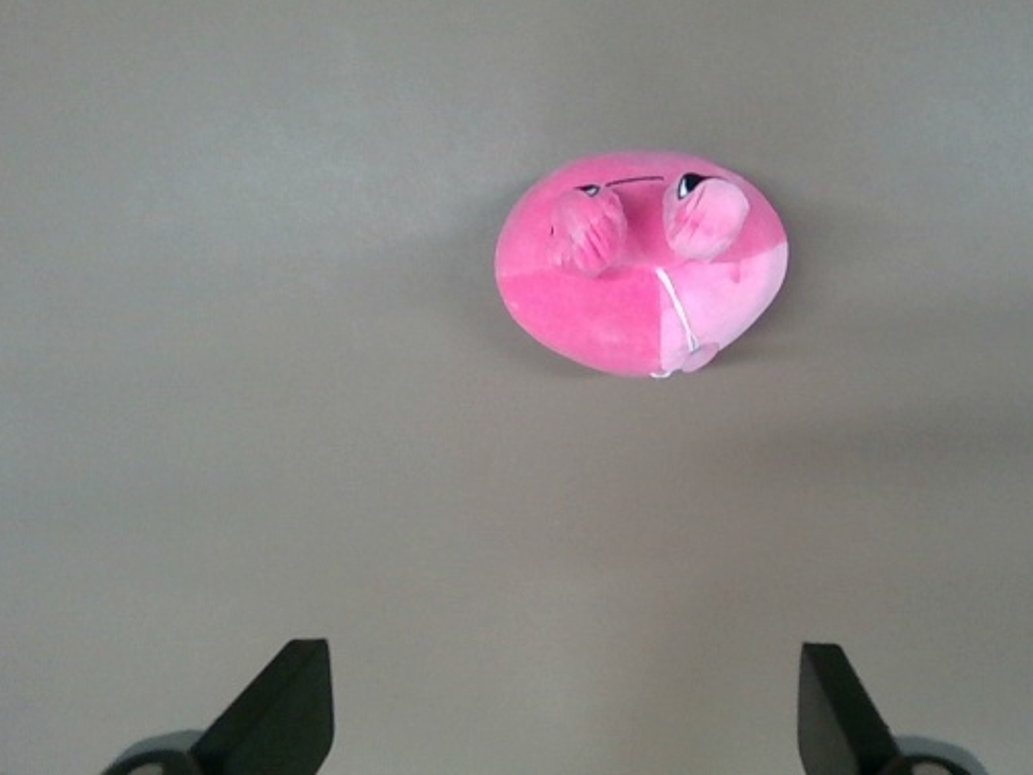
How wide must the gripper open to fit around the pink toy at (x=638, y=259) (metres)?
0.184 m
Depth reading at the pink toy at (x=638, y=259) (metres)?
0.456 m
